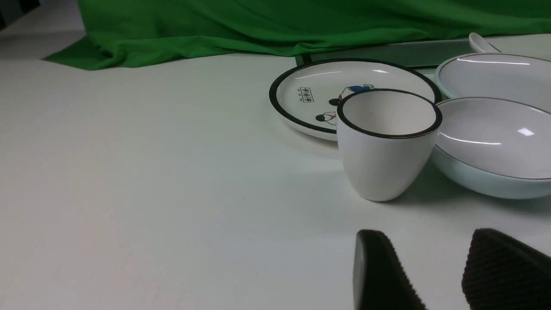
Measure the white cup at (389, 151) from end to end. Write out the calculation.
True span ≈ 9.0 cm
Endpoints: (389, 89), (389, 199)
Span in the image = 199 - 89 = 110 px
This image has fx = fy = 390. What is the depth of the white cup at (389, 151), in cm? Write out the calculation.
Depth = focal length * true span / span in the image = 390 * 9.0 / 110 = 31.9 cm
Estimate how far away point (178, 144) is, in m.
0.403
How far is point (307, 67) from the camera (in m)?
0.501
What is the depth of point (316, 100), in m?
0.459
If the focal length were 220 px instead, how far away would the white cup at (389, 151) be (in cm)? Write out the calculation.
Depth = focal length * true span / span in the image = 220 * 9.0 / 110 = 18.0 cm
